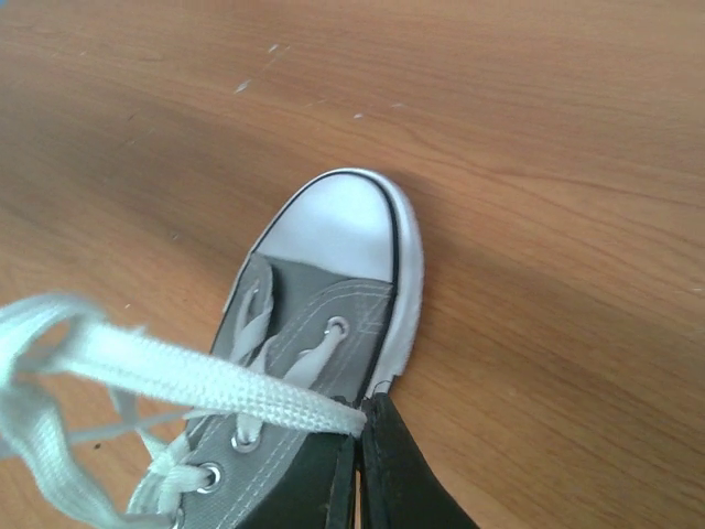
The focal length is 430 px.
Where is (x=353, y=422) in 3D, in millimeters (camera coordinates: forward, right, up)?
(76, 0, -28)

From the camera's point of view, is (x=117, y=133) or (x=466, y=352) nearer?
(x=466, y=352)

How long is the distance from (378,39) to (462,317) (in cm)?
20.0

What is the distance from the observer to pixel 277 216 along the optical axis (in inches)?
8.26

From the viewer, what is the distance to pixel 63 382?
0.814ft

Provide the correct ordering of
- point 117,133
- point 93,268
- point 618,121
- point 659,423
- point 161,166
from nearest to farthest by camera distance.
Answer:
point 659,423 → point 618,121 → point 93,268 → point 161,166 → point 117,133

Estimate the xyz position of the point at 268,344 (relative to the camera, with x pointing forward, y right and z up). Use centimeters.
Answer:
(15.5, -3.1, -2.9)

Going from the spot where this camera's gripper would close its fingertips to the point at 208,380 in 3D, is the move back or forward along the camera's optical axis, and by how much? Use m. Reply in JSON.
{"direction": "back", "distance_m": 0.020}

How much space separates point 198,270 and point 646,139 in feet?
0.80

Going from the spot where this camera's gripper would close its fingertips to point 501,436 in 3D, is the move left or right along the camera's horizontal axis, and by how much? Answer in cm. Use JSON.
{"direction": "right", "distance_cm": 5.9}

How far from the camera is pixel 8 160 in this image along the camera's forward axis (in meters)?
0.36

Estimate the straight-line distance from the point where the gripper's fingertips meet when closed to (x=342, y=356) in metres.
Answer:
0.06

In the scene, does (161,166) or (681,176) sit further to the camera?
(161,166)

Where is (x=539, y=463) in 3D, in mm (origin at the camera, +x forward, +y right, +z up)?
(164, 72, -77)

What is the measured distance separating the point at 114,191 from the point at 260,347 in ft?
0.69

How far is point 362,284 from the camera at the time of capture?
169mm

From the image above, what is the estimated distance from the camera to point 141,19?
0.39 meters

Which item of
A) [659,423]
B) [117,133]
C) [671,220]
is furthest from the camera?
[117,133]

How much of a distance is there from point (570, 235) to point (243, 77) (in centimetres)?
24.6

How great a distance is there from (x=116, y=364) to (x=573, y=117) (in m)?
0.23

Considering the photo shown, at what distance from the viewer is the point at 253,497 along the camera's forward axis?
0.444 ft

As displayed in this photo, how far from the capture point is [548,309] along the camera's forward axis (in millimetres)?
187

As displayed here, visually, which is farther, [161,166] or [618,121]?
[161,166]

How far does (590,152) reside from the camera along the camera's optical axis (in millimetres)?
210

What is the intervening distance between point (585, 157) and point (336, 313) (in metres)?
0.15

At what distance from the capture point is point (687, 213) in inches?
7.30

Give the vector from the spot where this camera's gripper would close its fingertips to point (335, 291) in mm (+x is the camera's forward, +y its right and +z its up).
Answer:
(70, -8, 23)
